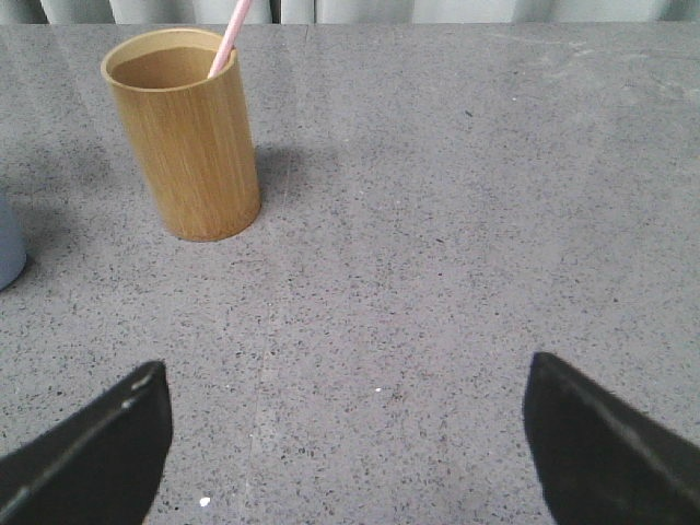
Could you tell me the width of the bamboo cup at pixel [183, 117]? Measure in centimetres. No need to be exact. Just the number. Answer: 8
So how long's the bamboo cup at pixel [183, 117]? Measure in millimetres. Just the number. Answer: 147
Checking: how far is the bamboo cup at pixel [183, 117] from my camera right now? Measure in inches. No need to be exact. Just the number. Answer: 13
